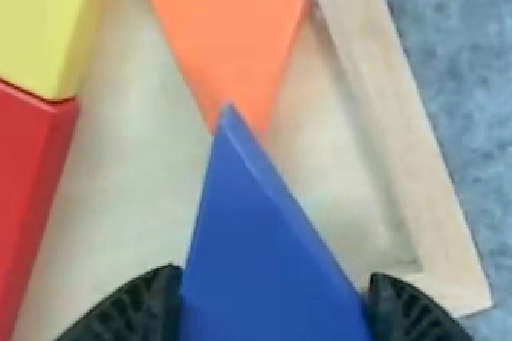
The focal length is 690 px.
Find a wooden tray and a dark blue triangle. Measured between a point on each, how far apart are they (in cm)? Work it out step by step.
Wooden tray: pixel (353, 144), depth ≈ 12.2 cm
Dark blue triangle: pixel (272, 312), depth ≈ 11.4 cm
Gap across the image ≈ 3.2 cm
Depth gap = 12.2 - 11.4 = 0.8 cm
Total distance = √(gap across the image² + depth gap²) = √(3.2² + 0.8²) = 3.3 cm
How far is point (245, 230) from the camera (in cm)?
11.1
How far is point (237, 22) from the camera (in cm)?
11.6
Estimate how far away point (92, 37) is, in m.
0.129
